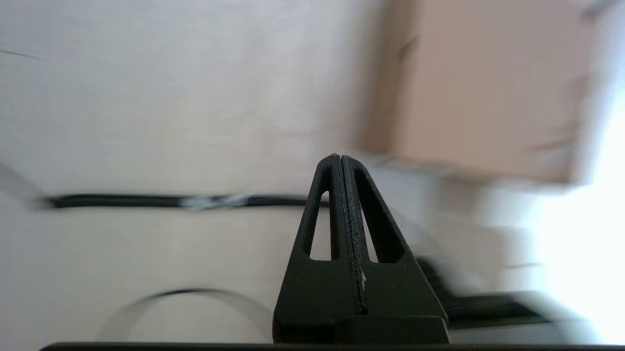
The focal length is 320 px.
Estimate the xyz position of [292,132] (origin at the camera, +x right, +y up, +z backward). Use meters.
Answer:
(-0.035, 0.083, -0.557)

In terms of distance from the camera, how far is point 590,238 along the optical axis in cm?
75.5

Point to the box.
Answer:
(488, 83)

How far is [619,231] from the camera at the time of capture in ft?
2.53

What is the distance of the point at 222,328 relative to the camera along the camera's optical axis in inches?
23.47

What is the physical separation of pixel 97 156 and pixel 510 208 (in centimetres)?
80.6

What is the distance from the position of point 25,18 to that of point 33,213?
28.8 cm

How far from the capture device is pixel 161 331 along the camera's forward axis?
571mm

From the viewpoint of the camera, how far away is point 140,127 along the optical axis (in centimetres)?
50.1

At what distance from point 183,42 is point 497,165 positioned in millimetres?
541

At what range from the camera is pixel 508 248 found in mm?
709

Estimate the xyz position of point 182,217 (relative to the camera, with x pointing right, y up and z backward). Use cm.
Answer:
(-22.3, -6.5, -54.1)

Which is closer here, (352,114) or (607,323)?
(352,114)

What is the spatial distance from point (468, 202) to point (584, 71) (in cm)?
29.7

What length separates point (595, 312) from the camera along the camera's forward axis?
80.7 cm

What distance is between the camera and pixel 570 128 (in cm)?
53.4

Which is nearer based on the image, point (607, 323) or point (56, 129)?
point (56, 129)
